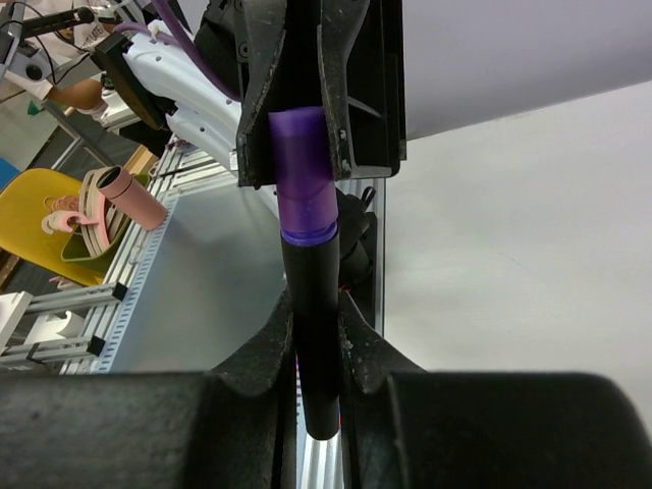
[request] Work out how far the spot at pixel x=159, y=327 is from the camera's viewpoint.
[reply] That's 674 mm.
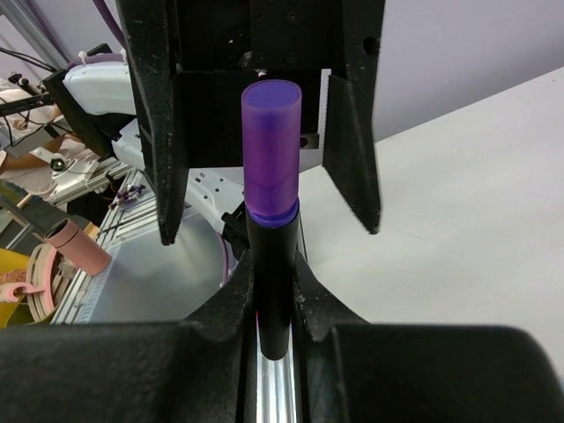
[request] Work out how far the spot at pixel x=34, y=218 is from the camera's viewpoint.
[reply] That's 2335 mm.
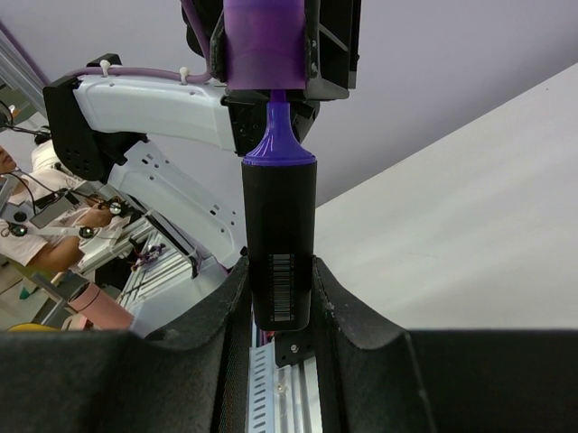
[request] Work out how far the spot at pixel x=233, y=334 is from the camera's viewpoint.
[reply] That's 78 mm.
